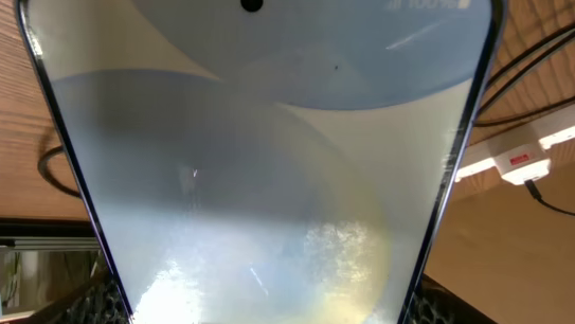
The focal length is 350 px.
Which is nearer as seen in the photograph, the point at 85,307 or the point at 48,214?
the point at 85,307

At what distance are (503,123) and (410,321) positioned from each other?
0.382 metres

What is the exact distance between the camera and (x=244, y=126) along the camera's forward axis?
0.212 feet

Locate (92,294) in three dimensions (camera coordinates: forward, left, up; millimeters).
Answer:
(73, 43, -29)

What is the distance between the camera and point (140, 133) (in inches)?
2.55

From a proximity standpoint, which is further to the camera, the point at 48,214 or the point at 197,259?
the point at 48,214

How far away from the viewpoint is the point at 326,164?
0.069 meters

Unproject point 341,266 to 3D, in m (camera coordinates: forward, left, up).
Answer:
(0.081, -0.013, -0.025)

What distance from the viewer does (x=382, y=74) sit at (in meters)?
0.060

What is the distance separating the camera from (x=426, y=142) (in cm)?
6.6

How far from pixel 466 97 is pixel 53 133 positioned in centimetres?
24.7

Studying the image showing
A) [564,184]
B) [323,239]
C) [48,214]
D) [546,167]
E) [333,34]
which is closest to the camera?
[333,34]

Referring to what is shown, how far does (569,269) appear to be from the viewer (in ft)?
2.301

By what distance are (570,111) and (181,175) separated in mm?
473

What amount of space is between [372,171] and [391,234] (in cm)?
1.7

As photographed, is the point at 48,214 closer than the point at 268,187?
No

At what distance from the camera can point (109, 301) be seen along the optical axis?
0.256 ft

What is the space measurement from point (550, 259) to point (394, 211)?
84.7cm

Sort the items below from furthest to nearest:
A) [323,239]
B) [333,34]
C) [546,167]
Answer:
[546,167] > [323,239] > [333,34]

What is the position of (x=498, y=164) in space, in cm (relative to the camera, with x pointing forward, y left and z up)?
(42.9, -25.6, -0.3)

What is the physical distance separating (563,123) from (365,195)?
0.444 meters

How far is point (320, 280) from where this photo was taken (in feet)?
0.275

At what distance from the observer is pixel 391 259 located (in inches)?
3.15
